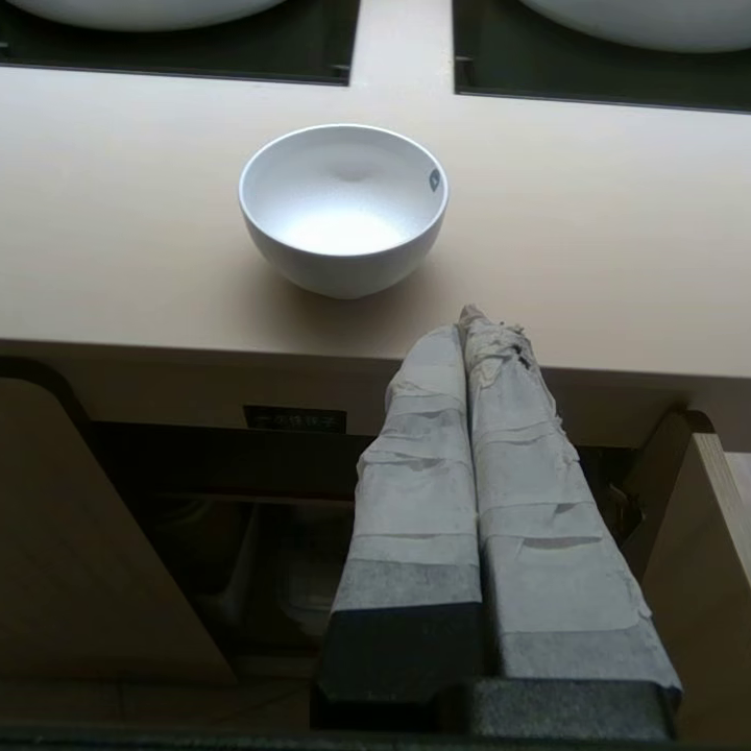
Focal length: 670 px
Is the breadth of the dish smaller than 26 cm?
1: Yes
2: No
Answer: 1
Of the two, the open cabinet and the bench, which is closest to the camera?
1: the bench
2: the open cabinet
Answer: 1
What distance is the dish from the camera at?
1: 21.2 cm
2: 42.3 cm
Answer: 2
